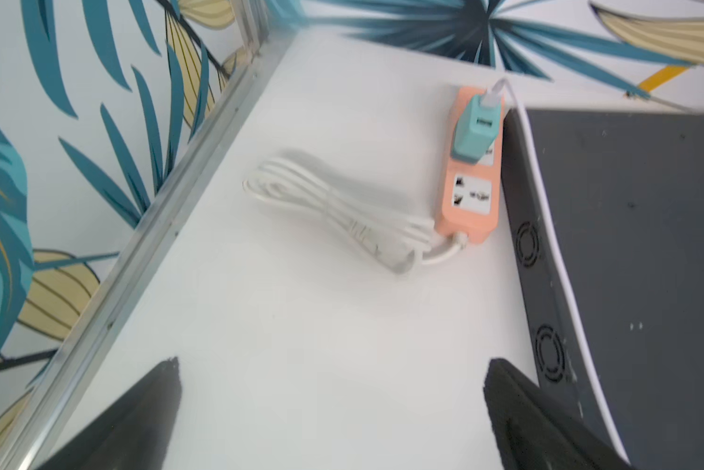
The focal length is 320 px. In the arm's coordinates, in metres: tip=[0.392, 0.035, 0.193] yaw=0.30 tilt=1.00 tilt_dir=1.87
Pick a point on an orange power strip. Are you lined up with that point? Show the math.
Orange power strip: pixel (469, 185)
Spot straight below the gripper: (330, 383)
Gap right in the image ≈ 0.127 m
Gap up in the image ≈ 0.145 m
Image right, in the arm's axes = (cos(yaw), sin(yaw)) = (cos(0.30), sin(0.30)) = (0.955, 0.296)
Image up, in the arm's axes = (-sin(yaw), cos(yaw)) = (-0.296, 0.955)
Move = gap right × image right + gap up × image up = 0.127 × (0.955, 0.296) + 0.145 × (-0.296, 0.955) = (0.078, 0.176) m
Target = tip + move = (0.392, 0.035) + (0.078, 0.176) = (0.470, 0.211) m
Length of the move = √(0.078² + 0.176²) = 0.193 m
Lined up (within 0.02 m)? 0.193 ≥ 0.02, so no
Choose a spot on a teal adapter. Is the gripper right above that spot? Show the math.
Teal adapter: pixel (476, 127)
Spot straight below the gripper: (330, 383)
Gap right in the image ≈ 0.122 m
Gap up in the image ≈ 0.172 m
Image right, in the arm's axes = (cos(yaw), sin(yaw)) = (cos(0.30), sin(0.30)) = (0.955, 0.296)
Image up, in the arm's axes = (-sin(yaw), cos(yaw)) = (-0.296, 0.955)
Move = gap right × image right + gap up × image up = 0.122 × (0.955, 0.296) + 0.172 × (-0.296, 0.955) = (0.066, 0.200) m
Target = tip + move = (0.392, 0.035) + (0.066, 0.200) = (0.458, 0.235) m
Length of the move = √(0.066² + 0.200²) = 0.211 m
Lined up (within 0.02 m)? 0.211 ≥ 0.02, so no
